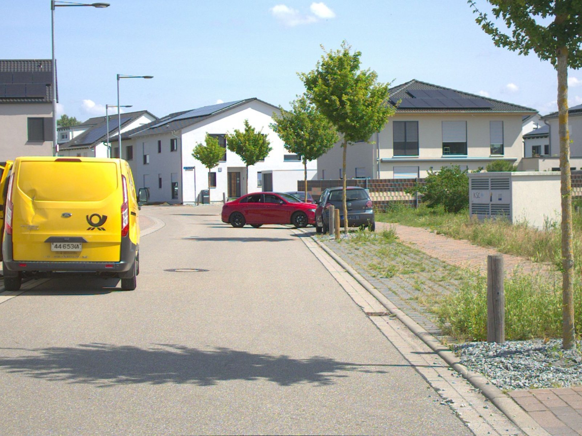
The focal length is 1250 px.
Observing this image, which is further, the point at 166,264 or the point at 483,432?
the point at 166,264

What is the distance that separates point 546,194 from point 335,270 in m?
16.9

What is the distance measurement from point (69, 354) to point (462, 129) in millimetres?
66137

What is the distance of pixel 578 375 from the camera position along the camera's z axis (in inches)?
392

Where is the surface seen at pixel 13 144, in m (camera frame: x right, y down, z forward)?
(-15.81, -4.16, 70.82)

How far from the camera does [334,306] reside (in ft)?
55.0

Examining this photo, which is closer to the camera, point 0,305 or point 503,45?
point 503,45

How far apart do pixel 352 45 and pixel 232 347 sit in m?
24.0

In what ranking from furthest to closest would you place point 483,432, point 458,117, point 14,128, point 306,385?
point 458,117, point 14,128, point 306,385, point 483,432

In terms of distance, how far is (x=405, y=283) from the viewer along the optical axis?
65.9ft

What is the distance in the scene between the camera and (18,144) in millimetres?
70844

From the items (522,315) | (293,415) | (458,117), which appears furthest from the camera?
(458,117)

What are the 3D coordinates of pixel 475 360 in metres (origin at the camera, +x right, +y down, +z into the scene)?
(1.65, 1.27, 11.20)

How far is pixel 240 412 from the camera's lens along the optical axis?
876 cm

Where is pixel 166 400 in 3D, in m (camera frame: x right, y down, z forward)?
(-0.92, 1.35, 9.27)

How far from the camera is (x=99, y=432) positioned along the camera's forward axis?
794 cm

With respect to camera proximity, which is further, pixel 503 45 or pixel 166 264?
pixel 166 264

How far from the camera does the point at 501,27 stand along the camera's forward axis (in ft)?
35.2

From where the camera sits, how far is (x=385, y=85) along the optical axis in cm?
3566

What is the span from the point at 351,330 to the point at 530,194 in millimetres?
25724

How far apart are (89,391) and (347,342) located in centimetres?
388

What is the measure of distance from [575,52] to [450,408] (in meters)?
3.35

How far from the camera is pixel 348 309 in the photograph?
16.4 metres
